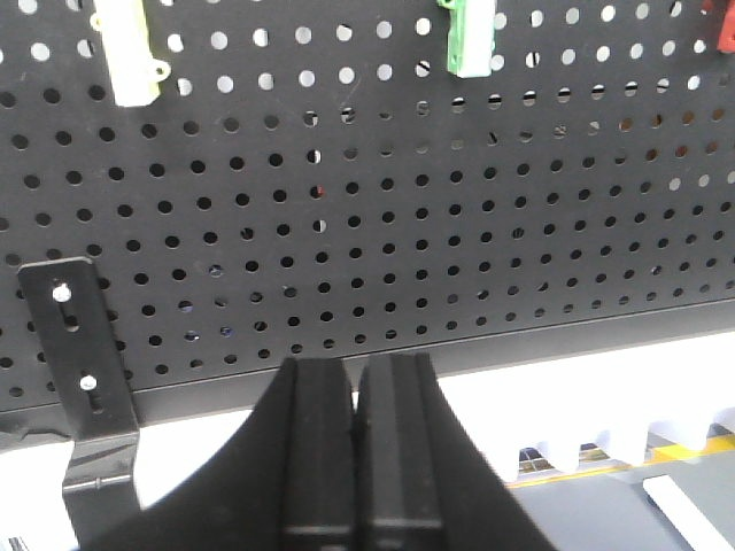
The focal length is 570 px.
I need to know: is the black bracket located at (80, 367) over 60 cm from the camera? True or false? false
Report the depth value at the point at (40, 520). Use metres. 0.256 m
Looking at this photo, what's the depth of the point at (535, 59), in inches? 9.8 in
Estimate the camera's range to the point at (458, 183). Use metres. 0.263 m
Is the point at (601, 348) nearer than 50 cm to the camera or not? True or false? true
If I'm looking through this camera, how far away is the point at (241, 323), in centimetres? 27.2 cm
